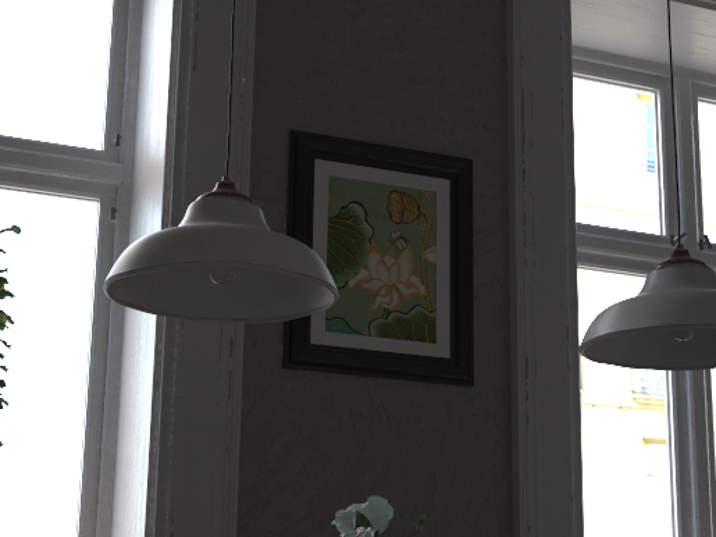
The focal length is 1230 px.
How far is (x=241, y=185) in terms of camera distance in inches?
119

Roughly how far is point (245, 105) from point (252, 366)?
658mm

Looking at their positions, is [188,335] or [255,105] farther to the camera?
[255,105]

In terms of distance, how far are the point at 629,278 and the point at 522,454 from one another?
17.9ft

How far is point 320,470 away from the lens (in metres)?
2.97

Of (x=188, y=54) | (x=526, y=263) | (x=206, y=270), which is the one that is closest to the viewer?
(x=206, y=270)

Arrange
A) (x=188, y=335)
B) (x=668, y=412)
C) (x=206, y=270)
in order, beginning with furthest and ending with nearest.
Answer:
(x=668, y=412), (x=188, y=335), (x=206, y=270)

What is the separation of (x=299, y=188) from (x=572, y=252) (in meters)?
0.79

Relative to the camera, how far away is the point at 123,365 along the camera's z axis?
10.4 feet

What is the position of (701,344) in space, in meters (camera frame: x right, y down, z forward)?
(0.67, 0.15, 2.47)

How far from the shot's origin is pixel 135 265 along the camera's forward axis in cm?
184

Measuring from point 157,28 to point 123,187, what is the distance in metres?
0.43

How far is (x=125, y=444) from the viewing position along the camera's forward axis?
3043 millimetres

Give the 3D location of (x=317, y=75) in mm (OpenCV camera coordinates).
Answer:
(-107, -500, 3233)

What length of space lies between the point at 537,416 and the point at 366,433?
47 cm

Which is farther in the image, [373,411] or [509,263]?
[509,263]

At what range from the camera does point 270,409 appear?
9.69 ft

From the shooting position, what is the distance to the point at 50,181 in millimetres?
3282

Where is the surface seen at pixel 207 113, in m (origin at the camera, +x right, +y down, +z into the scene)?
(-0.37, -0.38, 3.05)

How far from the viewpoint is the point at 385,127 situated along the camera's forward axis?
3.28 m

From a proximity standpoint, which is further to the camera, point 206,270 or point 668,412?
point 668,412

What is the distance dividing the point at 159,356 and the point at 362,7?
3.69ft

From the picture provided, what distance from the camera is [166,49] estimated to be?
3129 mm
